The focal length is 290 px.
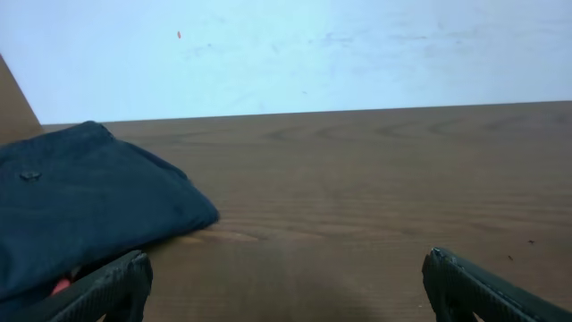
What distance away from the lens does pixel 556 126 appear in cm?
51.0

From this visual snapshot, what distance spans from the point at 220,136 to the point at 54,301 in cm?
49.5

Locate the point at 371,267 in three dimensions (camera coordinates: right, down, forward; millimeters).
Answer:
(82, 104, 285)

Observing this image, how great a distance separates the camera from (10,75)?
0.577m

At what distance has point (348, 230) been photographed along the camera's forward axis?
0.330 m

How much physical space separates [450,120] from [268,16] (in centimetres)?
39.2

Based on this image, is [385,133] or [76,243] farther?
[385,133]

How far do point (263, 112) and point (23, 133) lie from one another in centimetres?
50.4

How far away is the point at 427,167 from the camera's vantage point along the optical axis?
1.393ft

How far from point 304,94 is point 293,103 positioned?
29 mm

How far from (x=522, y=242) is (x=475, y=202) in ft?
0.218

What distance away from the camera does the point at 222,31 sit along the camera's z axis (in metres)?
0.534

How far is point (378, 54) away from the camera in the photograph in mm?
553

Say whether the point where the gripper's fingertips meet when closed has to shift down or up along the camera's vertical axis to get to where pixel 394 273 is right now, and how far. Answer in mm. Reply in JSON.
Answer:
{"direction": "down", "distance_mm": 74}

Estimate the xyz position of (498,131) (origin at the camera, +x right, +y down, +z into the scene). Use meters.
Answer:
(0.372, -0.055, 0.509)

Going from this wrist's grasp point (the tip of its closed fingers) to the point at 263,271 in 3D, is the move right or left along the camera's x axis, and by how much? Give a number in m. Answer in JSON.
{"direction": "left", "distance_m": 0.024}

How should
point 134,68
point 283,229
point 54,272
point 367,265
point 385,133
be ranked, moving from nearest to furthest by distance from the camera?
point 54,272
point 367,265
point 283,229
point 385,133
point 134,68

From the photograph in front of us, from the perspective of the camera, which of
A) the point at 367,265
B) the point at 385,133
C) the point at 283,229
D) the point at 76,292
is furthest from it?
the point at 385,133

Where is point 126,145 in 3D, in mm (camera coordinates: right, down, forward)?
(-215, -22, 383)

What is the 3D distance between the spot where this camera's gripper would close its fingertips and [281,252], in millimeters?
221

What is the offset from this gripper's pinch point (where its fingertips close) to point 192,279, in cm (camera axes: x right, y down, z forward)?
(-9.3, 8.2, 18.9)

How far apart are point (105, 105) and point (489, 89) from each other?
2.633 feet

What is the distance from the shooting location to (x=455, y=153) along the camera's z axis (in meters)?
0.454

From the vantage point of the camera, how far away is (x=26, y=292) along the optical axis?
21.9 centimetres

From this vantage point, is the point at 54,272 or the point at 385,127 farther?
the point at 385,127

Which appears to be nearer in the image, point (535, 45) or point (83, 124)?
point (83, 124)

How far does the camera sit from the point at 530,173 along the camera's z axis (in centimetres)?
39.9
